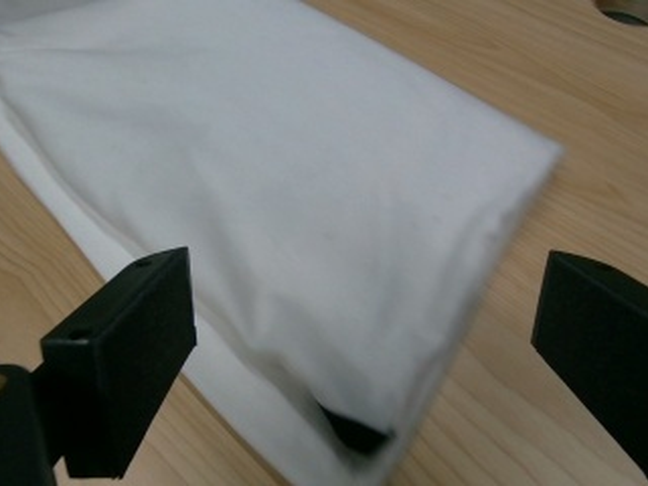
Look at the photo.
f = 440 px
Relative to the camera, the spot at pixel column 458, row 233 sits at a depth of nineteen centimetres.
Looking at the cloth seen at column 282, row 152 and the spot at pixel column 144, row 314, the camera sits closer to the spot at pixel column 144, row 314.
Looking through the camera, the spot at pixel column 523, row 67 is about twenty-six centimetres away.
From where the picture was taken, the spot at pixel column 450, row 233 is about nineteen centimetres away.
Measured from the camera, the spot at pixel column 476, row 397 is fifteen centimetres away.
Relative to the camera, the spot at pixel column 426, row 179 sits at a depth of twenty-one centimetres.
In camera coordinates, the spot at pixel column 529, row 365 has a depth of sixteen centimetres.
